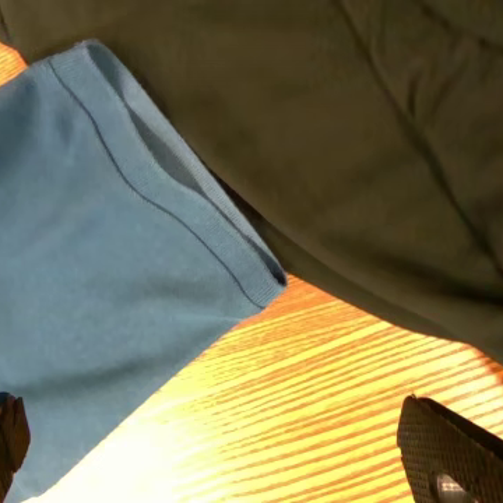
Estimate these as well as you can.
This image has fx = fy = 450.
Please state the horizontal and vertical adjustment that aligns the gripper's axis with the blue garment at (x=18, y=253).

left: 11.2 centimetres and down: 3.9 centimetres

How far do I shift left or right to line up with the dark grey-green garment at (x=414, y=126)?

right: 10.2 centimetres

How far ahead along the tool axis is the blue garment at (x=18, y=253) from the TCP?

16.3 centimetres

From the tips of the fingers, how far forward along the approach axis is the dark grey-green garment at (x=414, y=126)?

16.5 centimetres

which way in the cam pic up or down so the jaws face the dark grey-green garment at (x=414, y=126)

up

